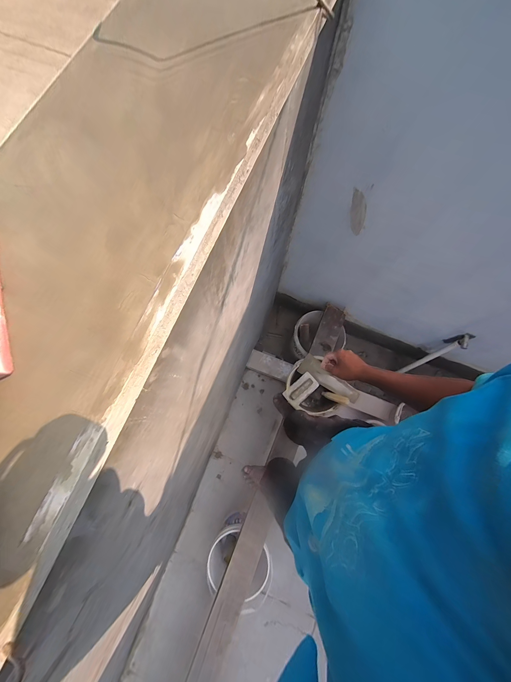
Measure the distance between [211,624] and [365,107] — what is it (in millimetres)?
1828

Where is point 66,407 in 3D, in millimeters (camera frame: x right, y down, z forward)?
(-150, 53, 204)

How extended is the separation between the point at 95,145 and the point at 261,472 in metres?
1.266

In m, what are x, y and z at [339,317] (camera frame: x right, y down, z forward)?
(0.453, -0.128, 1.387)

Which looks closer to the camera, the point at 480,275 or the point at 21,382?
the point at 21,382

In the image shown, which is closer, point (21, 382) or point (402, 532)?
point (402, 532)

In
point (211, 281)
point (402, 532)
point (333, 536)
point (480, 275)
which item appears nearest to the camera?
point (402, 532)

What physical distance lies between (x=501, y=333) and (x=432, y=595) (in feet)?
5.027

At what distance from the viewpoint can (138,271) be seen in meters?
0.233

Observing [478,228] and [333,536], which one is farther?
[478,228]

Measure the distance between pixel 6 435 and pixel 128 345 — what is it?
110 millimetres

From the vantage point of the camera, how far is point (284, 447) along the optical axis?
48.17 inches

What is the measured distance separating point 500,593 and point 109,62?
552 mm

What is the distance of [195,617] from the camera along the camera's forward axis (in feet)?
4.395

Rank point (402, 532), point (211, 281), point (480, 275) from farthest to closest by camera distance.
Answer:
point (480, 275)
point (211, 281)
point (402, 532)

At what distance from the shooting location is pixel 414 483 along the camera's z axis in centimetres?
21.5

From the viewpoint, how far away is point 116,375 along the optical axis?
8.29 inches

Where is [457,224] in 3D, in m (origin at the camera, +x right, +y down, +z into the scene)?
(0.669, -0.385, 0.852)

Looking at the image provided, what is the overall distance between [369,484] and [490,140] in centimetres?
73.7

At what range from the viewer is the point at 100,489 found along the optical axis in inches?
11.29

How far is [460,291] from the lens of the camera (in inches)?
44.60

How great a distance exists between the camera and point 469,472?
0.593ft

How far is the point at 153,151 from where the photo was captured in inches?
10.73
